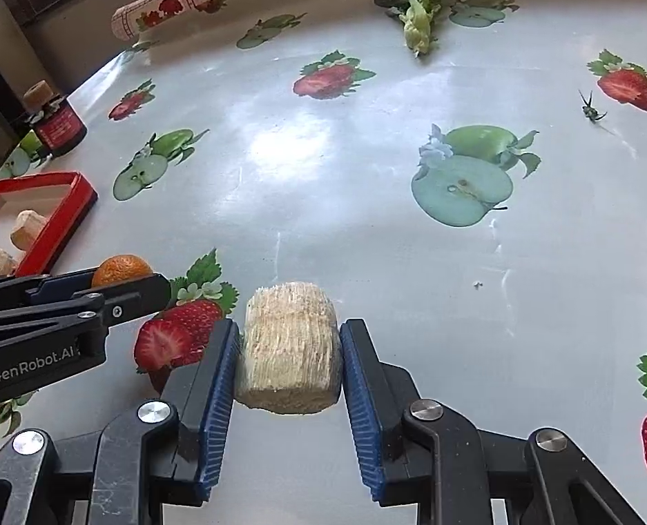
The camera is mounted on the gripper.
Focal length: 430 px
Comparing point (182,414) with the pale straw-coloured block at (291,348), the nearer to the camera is point (182,414).
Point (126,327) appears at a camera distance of 241 mm.
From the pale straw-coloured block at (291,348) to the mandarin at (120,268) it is 129 mm.
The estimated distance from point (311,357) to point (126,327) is 177 mm.
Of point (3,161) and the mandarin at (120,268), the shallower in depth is the mandarin at (120,268).
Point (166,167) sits 337 mm from the camera.
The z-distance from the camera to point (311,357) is 110 mm.
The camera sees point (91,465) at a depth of 64 mm.
